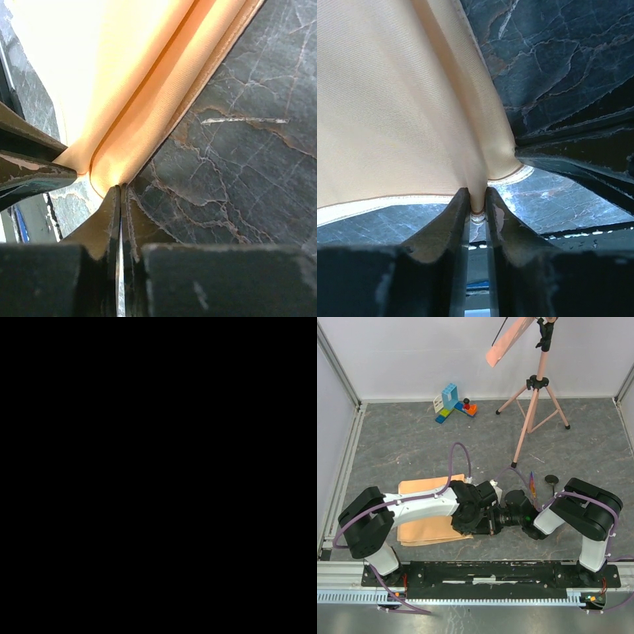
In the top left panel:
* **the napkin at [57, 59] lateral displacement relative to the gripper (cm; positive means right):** -5.0
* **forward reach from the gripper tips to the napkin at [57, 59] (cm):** 12.0
